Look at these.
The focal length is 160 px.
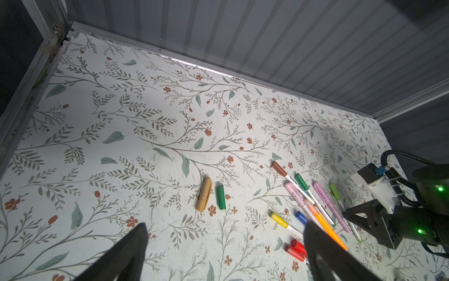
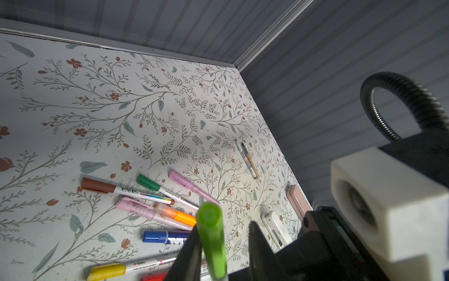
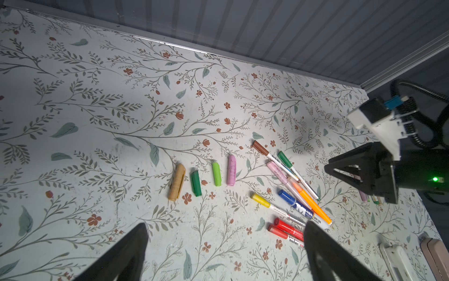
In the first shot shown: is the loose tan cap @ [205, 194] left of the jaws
Yes
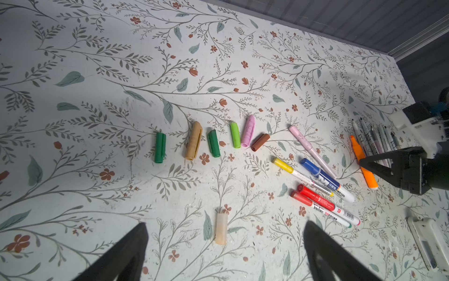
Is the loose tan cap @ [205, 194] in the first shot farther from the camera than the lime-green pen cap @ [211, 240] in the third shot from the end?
Yes
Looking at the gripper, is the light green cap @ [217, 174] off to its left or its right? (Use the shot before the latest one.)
Left
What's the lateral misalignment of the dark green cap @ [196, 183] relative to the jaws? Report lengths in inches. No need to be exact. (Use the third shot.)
Left: 2 in
